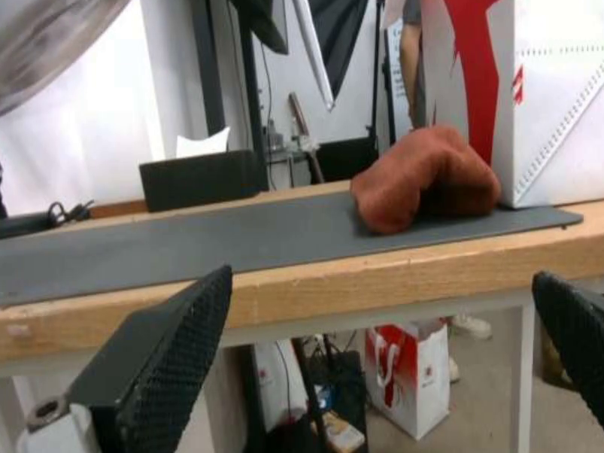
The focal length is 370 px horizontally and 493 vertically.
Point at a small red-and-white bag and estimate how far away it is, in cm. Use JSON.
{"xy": [405, 375], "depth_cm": 131.8}
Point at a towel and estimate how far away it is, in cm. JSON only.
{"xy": [425, 186], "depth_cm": 32.9}
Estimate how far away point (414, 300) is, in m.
0.247
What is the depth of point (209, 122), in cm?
99.0
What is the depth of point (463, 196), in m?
0.330
